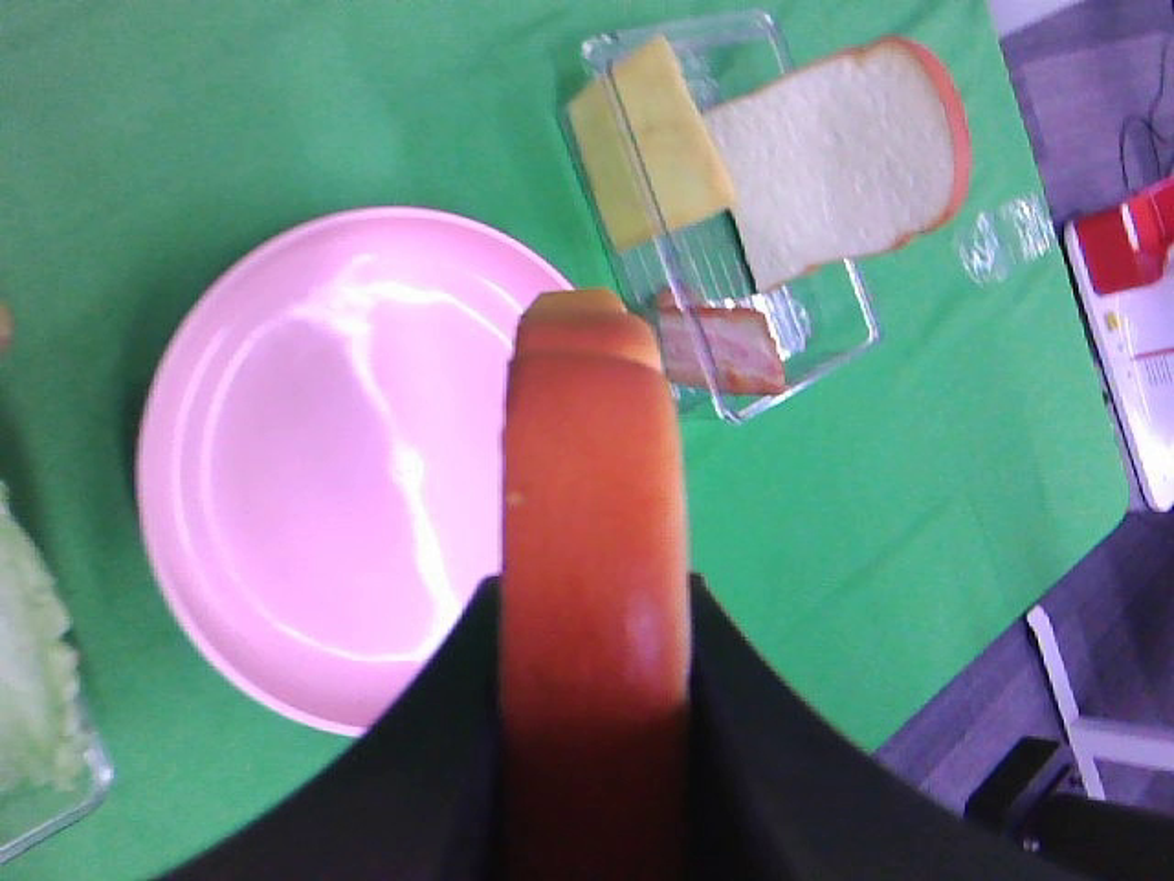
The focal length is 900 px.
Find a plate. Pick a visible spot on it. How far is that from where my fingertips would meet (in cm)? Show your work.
Where the fingertips would meet: pixel (582, 638), depth ≈ 12.1 cm
Plate: pixel (320, 439), depth ≈ 35.5 cm
Ahead = object depth − fingertip depth = 35.5 − 12.1 = 23.4 cm
Right of the fingertips ≈ -10.3 cm
Down from the fingertips ≈ -1.6 cm
Straight-line distance = √(ahead² + right² + down²) = √(23.4² + (-10.3)² + (-1.6)²) = 25.6 cm
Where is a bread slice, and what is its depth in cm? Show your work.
Position in the image: (846, 155)
Opposite edges: (815, 63), (878, 253)
Size in pixels = √((878 − 815)² + (253 − 63)²) = 200 px
Actual size ≈ 10.0 cm
Depth = focal length × actual size ÷ size in pixels = 900 × 10.0 ÷ 200 = 45.0 cm
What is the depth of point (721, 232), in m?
0.513
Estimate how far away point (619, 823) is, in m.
0.084
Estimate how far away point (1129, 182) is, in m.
2.162
